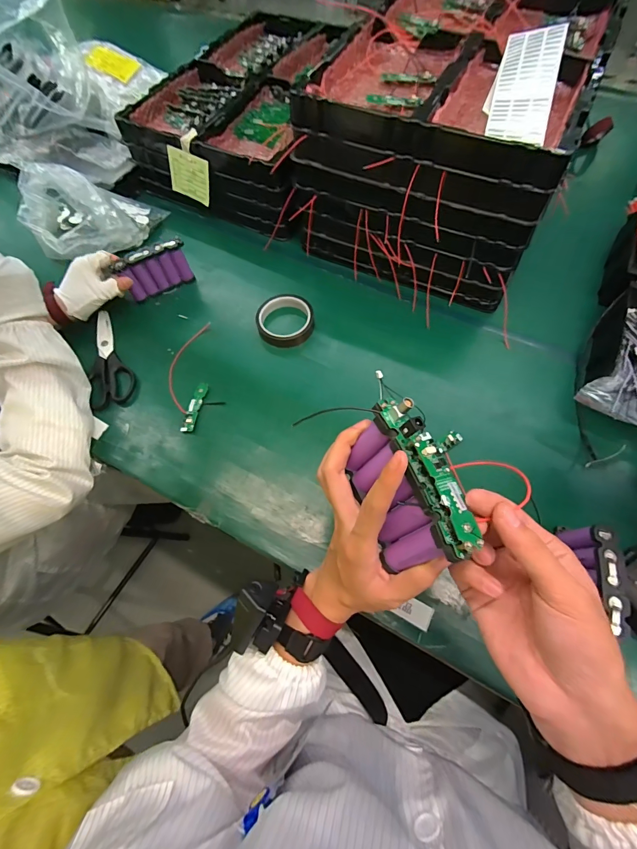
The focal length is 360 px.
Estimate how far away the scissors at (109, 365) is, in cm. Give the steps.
Edge pixels: (107, 311), (115, 404)
Real span across the view ≈ 14.9 cm
Span in the image = √((115 - 107)² + (404 - 311)²) = 93 px
Distance = focal length × real span / span in the image = 360 × 14.9 / 93 = 57.7 cm
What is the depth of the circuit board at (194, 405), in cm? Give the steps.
Edge pixels: (203, 383), (185, 433)
Real span across the view ≈ 7.8 cm
Span in the image = √((203 - 185)² + (433 - 383)²) = 53 px
Distance = focal length × real span / span in the image = 360 × 7.8 / 53 = 53.0 cm
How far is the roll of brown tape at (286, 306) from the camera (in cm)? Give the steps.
Edge pixels: (255, 321), (314, 321)
Real span across the view ≈ 9.7 cm
Span in the image = 314 - 255 = 59 px
Distance = focal length × real span / span in the image = 360 × 9.7 / 59 = 59.2 cm
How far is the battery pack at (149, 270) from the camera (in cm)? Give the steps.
Edge pixels: (104, 274), (183, 243)
Real span across the view ≈ 14.1 cm
Span in the image = √((183 - 104)² + (274 - 243)²) = 85 px
Distance = focal length × real span / span in the image = 360 × 14.1 / 85 = 59.7 cm
